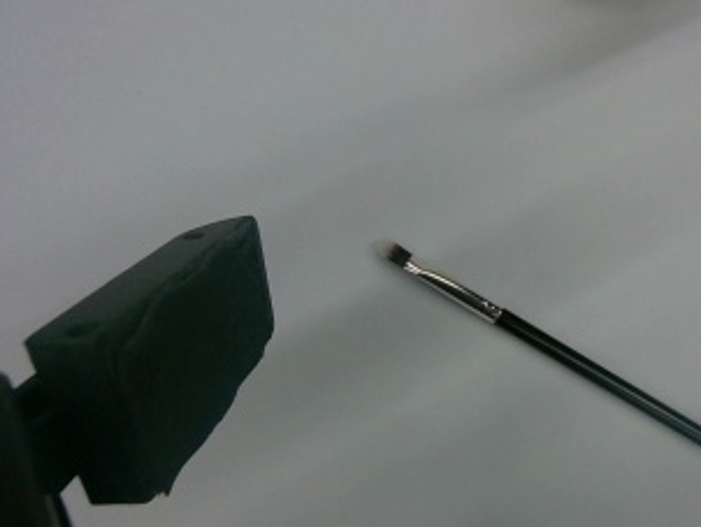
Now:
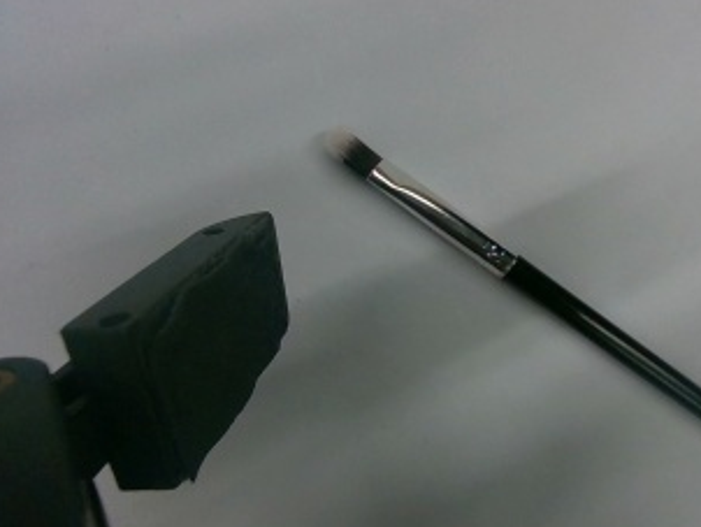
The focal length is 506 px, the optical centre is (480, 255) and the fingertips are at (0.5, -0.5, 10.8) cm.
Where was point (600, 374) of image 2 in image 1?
[564, 386]
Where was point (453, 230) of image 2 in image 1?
[460, 295]
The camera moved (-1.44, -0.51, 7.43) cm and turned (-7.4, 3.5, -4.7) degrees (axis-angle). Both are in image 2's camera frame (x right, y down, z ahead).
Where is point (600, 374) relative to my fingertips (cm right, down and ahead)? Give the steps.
In image 1: (564, 386)
Lens distortion: small
Corrected for the turn = (564, 386) rotated by (7.4, -3.5, 4.7) degrees = (523, 322)
Parallax in x = 523 - 600 = -77 px
Pixels from centre = 523 - 480 = 43 px
Depth = (focal length · move right - pixels from centre · move ahead) / parallax = (506 · (-1.44) - 43 · 7.43) / (-77) = (-728.64 - 319.49) / (-77) = -1048.13 / (-77) = 13.6 cm
Right of the camera = (x - centre x) · depth / focal length = (600 - 480) · 13.6 / 506 = 3.2 cm
Down from the camera = (y - centre y) · depth / focal length = (374 - 255) · 13.6 / 506 = 3.2 cm
From the fingertips = (right, down, depth) - fingertips = (3.2, 3.2, 13.6) - (0.5, -0.5, 10.8) = (2.7, 3.7, 2.8) cm
If I closed now, would that point be between the fingertips? no
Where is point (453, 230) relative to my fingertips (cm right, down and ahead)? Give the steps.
In image 1: (460, 295)
Lens distortion: small
Corrected for the turn = (460, 295) rotated by (7.4, -3.5, 4.7) degrees = (428, 227)
Parallax in x = 428 - 453 = -25 px
Pixels from centre = 428 - 480 = -52 px
Depth = (focal length · move right - pixels from centre · move ahead) / parallax = (506 · (-1.44) - (-52) · 7.43) / (-25) = (-728.64 - (-386.36)) / (-25) = -342.28 / (-25) = 13.7 cm
Right of the camera = (x - centre x) · depth / focal length = (453 - 480) · 13.7 / 506 = -0.7 cm
Down from the camera = (y - centre y) · depth / focal length = (230 - 255) · 13.7 / 506 = -0.7 cm
From the fingertips = (right, down, depth) - fingertips = (-0.7, -0.7, 13.7) - (0.5, -0.5, 10.8) = (-1.2, -0.2, 2.9) cm
If I closed now, would that point be between the fingertips? no
